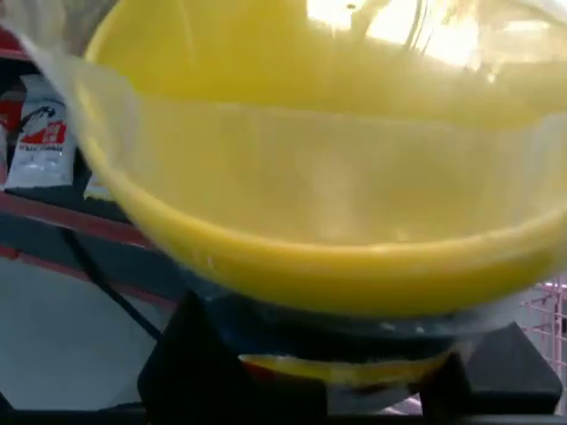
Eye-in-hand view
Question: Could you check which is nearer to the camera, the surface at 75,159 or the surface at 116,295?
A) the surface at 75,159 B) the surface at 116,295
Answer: A

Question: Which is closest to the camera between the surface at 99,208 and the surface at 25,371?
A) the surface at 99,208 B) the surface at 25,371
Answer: A

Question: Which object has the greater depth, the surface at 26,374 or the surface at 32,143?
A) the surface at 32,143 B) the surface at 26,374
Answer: B

